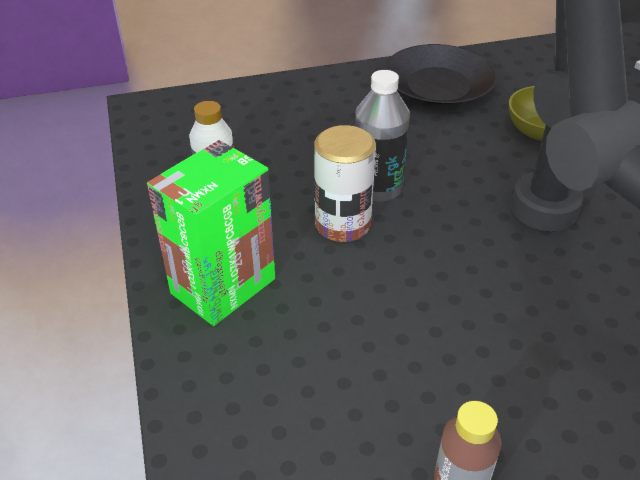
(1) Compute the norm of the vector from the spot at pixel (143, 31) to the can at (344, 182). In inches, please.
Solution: about 82.7 inches
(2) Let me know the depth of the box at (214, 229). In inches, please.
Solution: about 26.4 inches
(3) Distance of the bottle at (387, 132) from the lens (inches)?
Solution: about 32.3 inches
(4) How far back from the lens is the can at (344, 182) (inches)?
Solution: about 30.4 inches
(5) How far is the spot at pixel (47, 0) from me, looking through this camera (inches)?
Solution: about 84.3 inches
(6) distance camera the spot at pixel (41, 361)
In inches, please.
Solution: about 61.6 inches
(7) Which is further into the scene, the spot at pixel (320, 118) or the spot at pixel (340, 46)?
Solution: the spot at pixel (340, 46)
